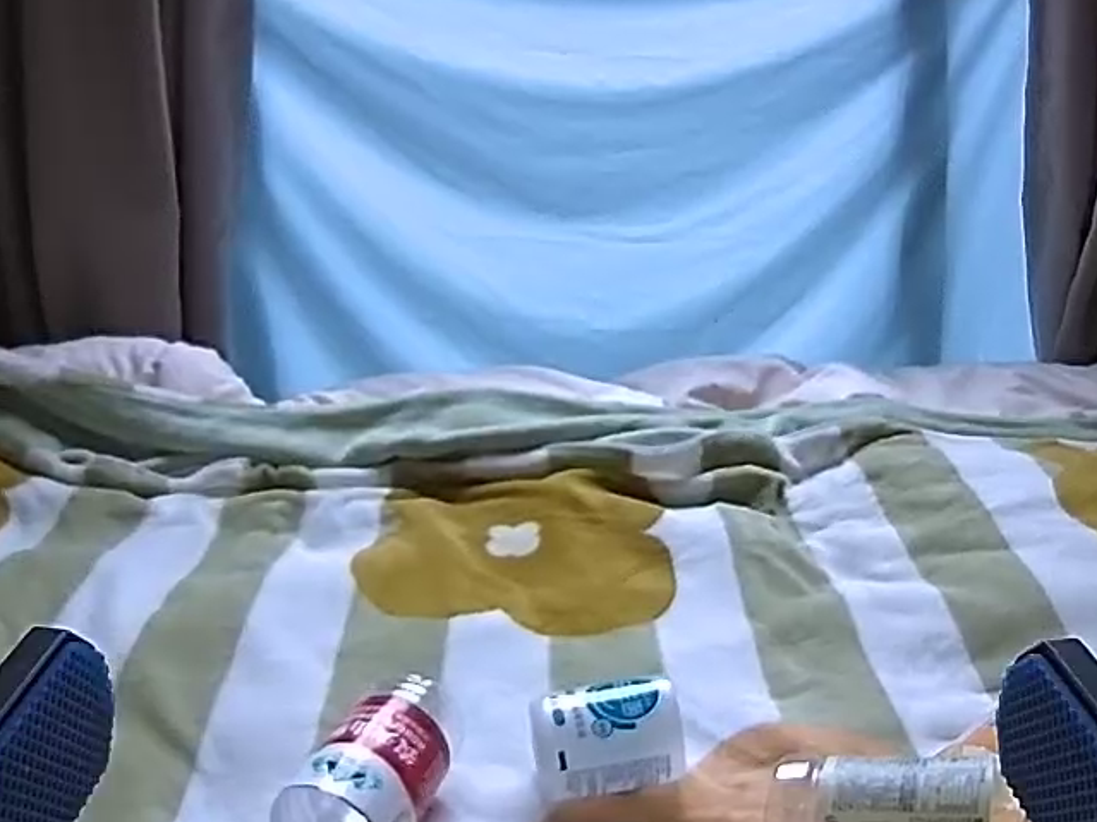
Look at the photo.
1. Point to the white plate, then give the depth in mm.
White plate not found
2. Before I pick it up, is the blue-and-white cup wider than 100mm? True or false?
False
